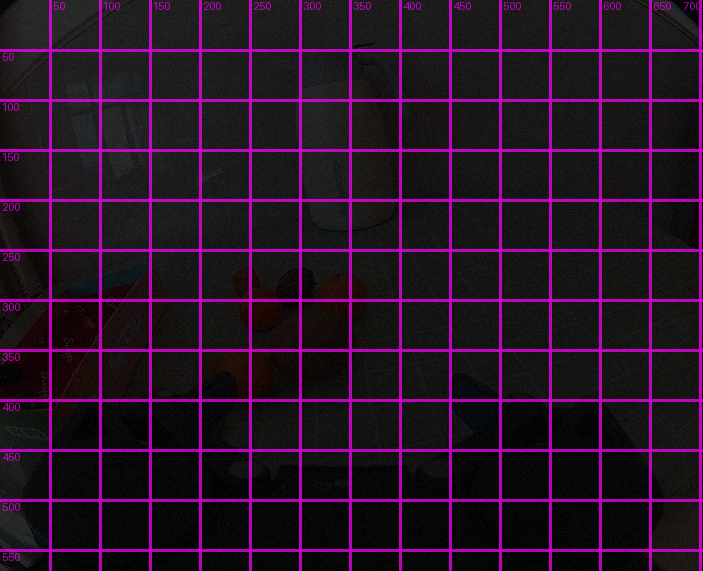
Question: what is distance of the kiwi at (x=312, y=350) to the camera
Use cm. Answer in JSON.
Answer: {"estimate_cm": 20.8}

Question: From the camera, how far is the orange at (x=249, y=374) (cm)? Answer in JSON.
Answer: {"estimate_cm": 20.0}

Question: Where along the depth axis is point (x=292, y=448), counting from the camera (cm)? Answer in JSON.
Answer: {"estimate_cm": 18.0}

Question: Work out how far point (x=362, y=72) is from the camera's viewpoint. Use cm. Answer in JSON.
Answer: {"estimate_cm": 35.6}

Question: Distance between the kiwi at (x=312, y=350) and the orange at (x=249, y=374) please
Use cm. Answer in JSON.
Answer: {"estimate_cm": 4.4}

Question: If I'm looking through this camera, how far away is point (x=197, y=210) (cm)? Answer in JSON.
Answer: {"estimate_cm": 53.4}

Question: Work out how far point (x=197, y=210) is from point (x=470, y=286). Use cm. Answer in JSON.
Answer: {"estimate_cm": 47.8}

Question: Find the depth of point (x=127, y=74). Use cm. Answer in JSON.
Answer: {"estimate_cm": 38.1}

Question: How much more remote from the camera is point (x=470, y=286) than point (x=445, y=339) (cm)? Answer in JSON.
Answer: {"estimate_cm": 5.2}

